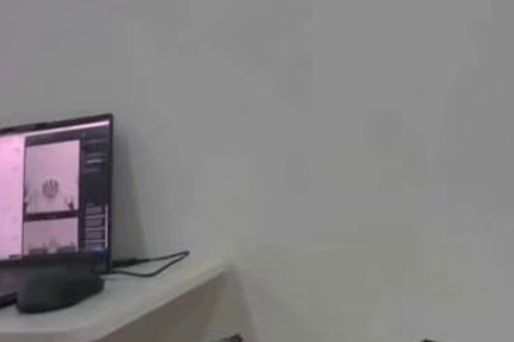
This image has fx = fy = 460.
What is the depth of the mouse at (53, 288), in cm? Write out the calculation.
Physical span ≈ 9.6 cm
Endpoints: (18, 296), (102, 279)
Apparent span = √((102 − 18)² + (296 − 279)²) = 86 px
Depth = focal length × physical span ÷ apparent span = 460 × 9.6 ÷ 86 = 51.3 cm
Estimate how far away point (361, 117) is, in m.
0.678
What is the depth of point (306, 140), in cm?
70.1
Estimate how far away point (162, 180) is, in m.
0.767
